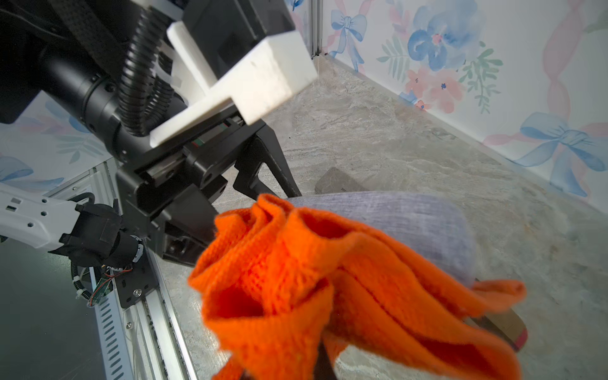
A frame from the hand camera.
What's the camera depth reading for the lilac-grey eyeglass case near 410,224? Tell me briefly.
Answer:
It's about 0.094 m away.
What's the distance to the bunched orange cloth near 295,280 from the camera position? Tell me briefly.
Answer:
Around 0.064 m.
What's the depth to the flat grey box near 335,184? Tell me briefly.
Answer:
The flat grey box near 335,184 sits about 0.444 m away.
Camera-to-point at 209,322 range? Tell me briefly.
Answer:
Somewhere near 0.063 m.
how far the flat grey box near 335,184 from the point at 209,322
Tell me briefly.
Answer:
About 0.401 m apart.
